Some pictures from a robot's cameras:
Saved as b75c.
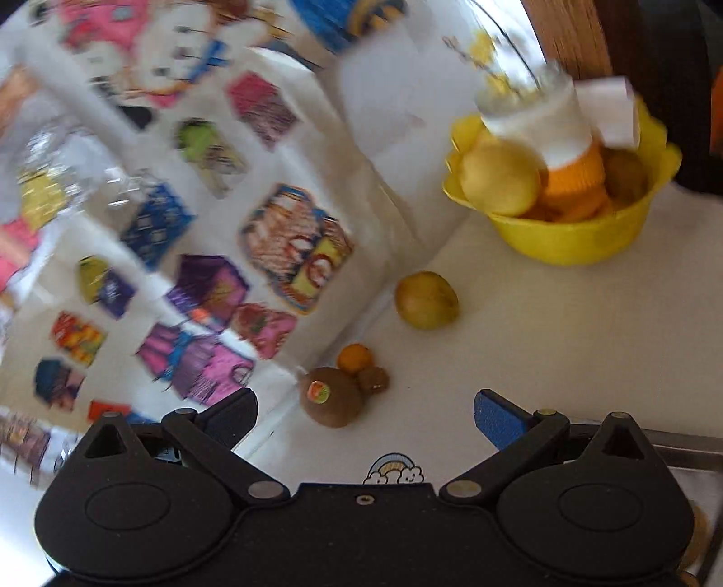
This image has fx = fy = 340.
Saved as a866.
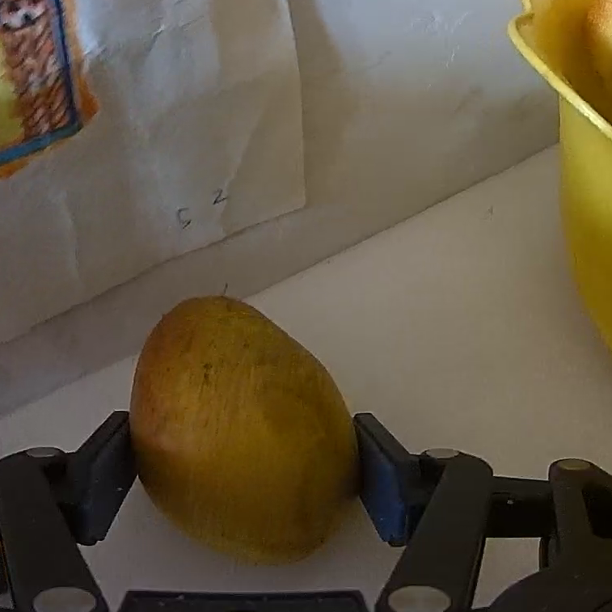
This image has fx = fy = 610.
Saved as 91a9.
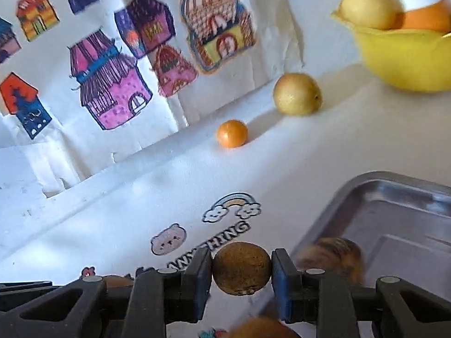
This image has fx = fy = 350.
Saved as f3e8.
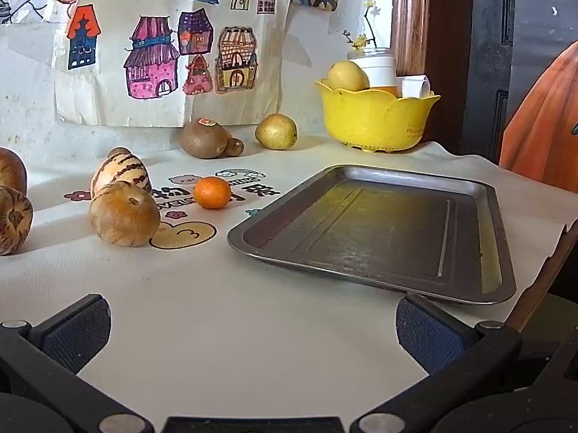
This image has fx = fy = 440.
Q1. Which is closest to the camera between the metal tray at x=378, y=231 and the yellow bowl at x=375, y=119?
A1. The metal tray

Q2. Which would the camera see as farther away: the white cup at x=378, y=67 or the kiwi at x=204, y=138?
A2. The white cup

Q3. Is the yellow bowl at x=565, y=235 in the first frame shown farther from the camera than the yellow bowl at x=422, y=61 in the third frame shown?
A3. No

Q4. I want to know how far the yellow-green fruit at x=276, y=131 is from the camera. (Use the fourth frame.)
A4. 64.8 centimetres

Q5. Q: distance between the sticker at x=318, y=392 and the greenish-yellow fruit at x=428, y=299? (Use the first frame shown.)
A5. 12.7 centimetres

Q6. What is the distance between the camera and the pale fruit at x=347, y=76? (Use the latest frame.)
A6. 63.6 centimetres

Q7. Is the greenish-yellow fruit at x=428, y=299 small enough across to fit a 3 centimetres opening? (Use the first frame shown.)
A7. No

